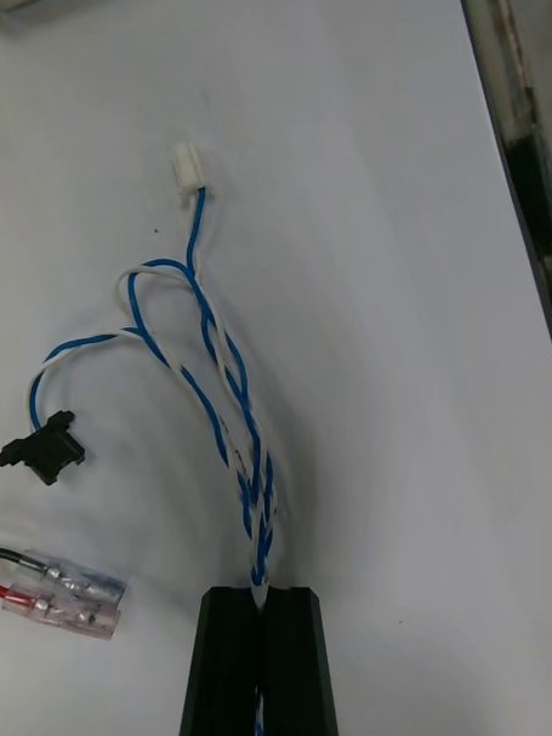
Please report the distance between the lens and the spot at pixel (299,267). Give it in centimeters.
9.0 cm
So is the spot at pixel (466,731) further from the camera than 4.8 cm, would you say? True or false?
true
Tell me how far into the scene the spot at pixel (294,32) sits, measured from the camera. Give it in centimeters.
8.1 cm
Is the spot at pixel (448,520) more distant from the camera than 7 cm? True or false?
true
Tell me the distance from the viewpoint to the spot at pixel (233,441). Give it in centimeters.
9.6 cm
Measure the spot at pixel (233,441) to the spot at pixel (448,520), straight line. Give it in centimeters.
4.9 cm
Please tell me the depth of the spot at pixel (451,15) as seen from the camera. Give it in centimeters.
8.2 cm
